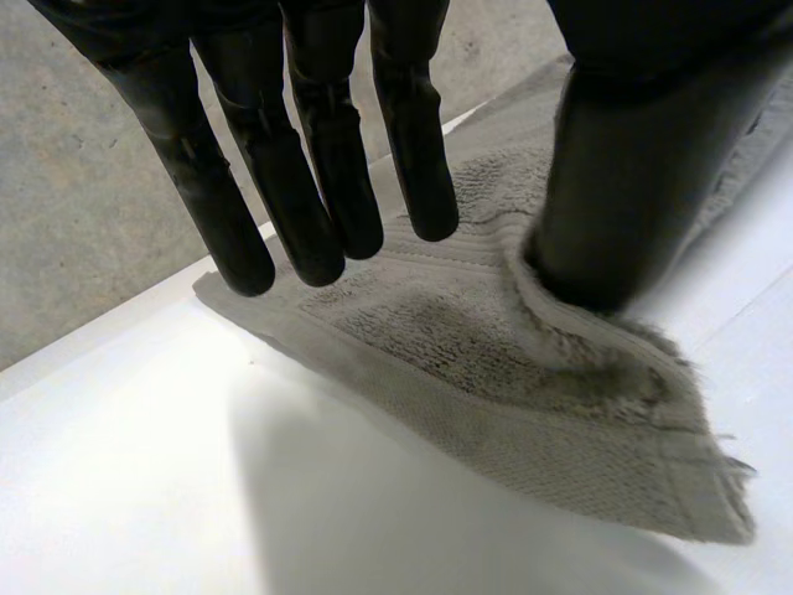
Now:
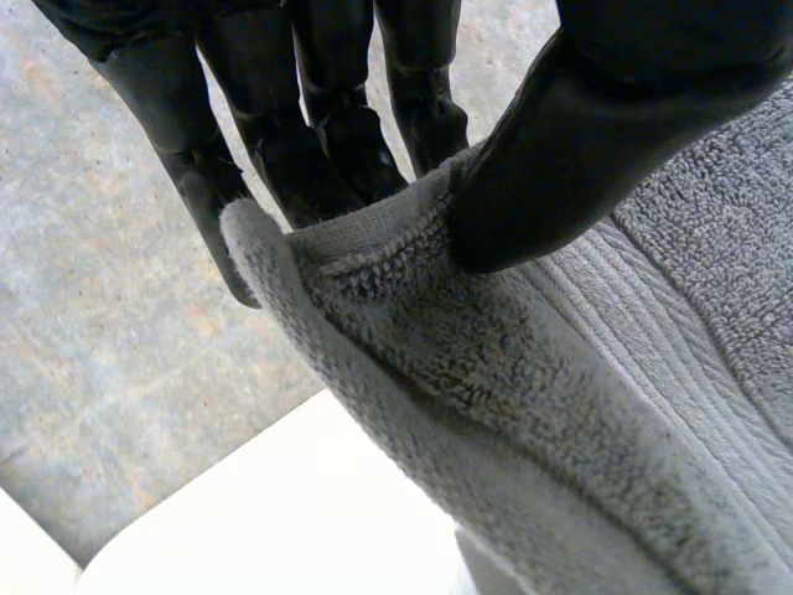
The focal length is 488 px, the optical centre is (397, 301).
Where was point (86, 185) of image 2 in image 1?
out of view
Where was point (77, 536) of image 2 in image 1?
out of view
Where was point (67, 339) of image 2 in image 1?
out of view
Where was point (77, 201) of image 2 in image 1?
out of view
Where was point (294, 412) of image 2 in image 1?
[164, 280]
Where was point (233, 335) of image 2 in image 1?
[93, 191]
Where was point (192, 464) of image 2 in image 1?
[48, 327]
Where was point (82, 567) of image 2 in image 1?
out of view
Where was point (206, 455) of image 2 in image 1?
[64, 319]
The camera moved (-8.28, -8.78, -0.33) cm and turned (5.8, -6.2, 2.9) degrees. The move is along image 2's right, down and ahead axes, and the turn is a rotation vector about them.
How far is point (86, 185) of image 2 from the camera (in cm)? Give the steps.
In image 1: out of view, so can't triangulate
Depth by eye ≈ 49.6 cm
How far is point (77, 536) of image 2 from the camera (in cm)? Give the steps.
In image 1: out of view, so can't triangulate
Depth by eye ≈ 53.4 cm
